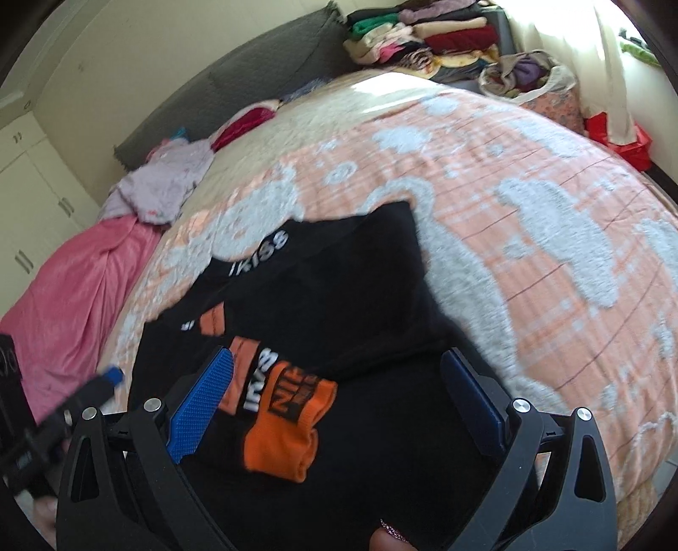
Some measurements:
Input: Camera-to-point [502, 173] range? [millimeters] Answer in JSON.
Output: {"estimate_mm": 251}
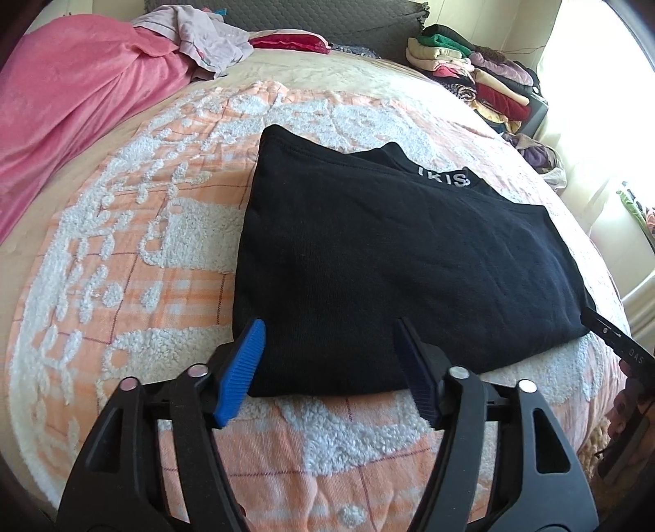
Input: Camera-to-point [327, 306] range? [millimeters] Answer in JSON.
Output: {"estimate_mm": 141}
